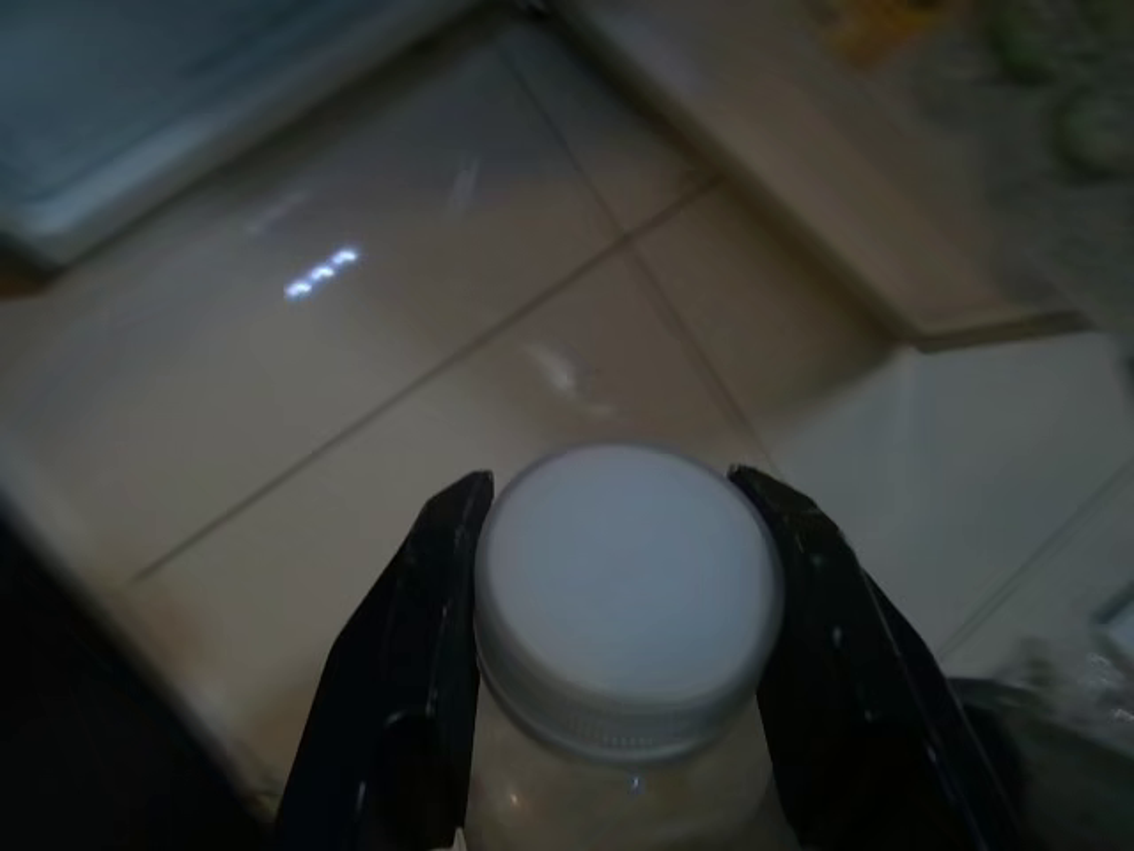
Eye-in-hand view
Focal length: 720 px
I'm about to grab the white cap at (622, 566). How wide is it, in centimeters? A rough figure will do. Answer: Something like 3 centimeters.
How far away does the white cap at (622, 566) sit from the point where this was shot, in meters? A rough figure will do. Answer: Somewhere near 0.08 meters.
